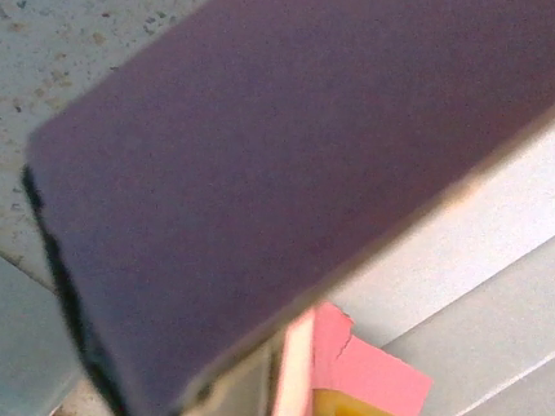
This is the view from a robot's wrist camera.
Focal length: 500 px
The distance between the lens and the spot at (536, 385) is 0.153 m.
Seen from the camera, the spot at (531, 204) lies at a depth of 0.153 m.
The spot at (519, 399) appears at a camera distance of 0.152 m.
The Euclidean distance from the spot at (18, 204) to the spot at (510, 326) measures 0.149 m.
